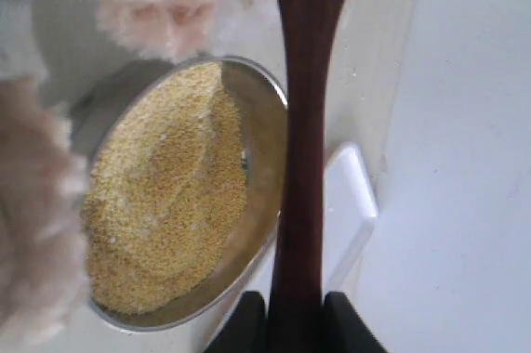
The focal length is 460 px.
1. How much must you move, and which ways, to put your fingers on the wooden spoon at <309, 20> (m)? A rough figure will do.
Right by 0.00 m, up by 0.07 m, forward by 0.01 m
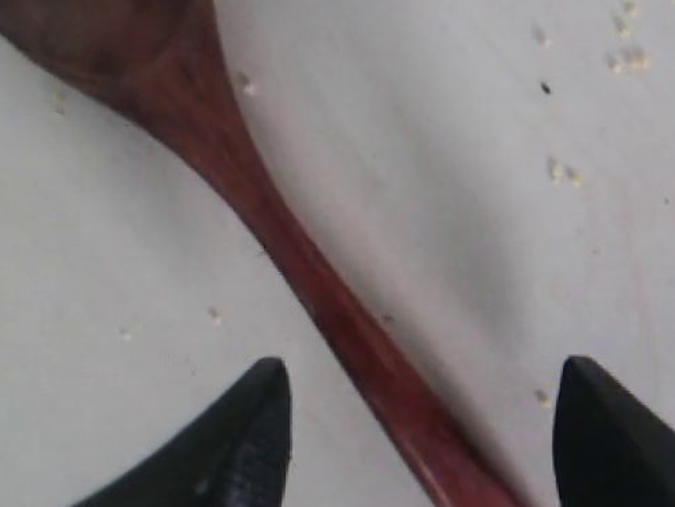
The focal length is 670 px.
2. How much must you move, and which ways, to put your fingers on the spoon at <109, 8> (m)? A rough figure will do.
Left by 0.06 m, up by 0.07 m, forward by 0.03 m
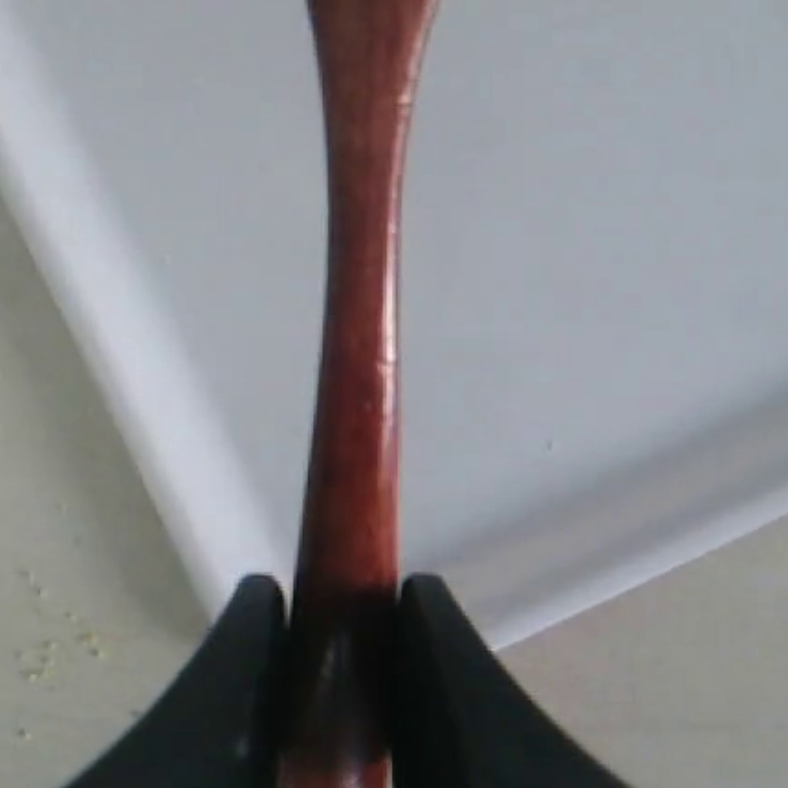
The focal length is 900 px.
3. How much must you move, and which ways, to put your fingers on the white tray at <667, 316> (m)? A rough figure will do.
Right by 0.07 m, up by 0.02 m, forward by 0.08 m
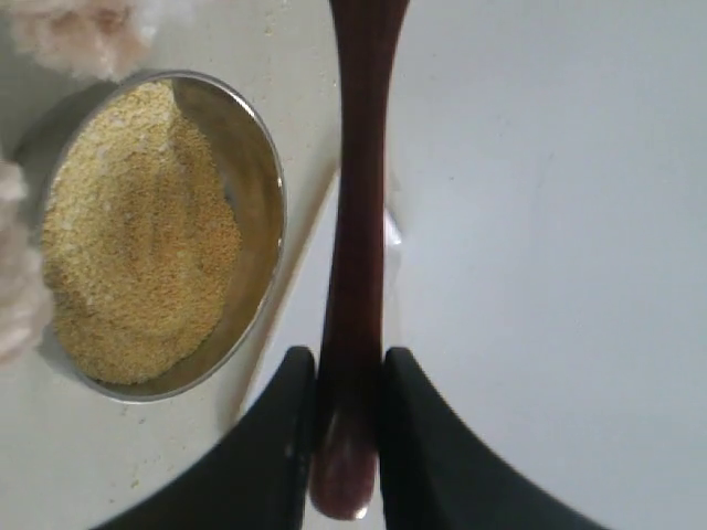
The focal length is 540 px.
4. How much must you move, and which ways, to put your fingers on the steel bowl at <246, 157> (m)? A rough figure will do.
Left by 0.05 m, up by 0.02 m, forward by 0.17 m
